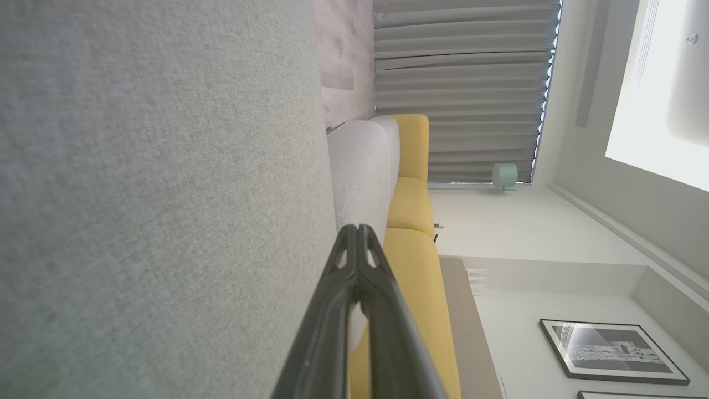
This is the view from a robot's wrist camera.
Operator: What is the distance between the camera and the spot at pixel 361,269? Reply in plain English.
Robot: 0.078 m, roughly.
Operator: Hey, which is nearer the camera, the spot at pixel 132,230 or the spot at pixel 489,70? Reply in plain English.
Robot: Looks like the spot at pixel 132,230.
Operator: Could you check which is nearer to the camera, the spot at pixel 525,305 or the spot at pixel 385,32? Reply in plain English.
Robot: The spot at pixel 525,305 is the nearer one.
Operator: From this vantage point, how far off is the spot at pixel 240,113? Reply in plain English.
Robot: Somewhere near 0.174 m.
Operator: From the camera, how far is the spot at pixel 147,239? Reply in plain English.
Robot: It's 0.115 m away.
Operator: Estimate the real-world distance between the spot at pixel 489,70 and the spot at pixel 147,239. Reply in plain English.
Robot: roughly 3.746 m
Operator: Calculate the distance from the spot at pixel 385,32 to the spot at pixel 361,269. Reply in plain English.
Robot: It comes to 3.708 m.
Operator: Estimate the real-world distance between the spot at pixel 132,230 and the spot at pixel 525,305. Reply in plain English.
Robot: Approximately 2.256 m.
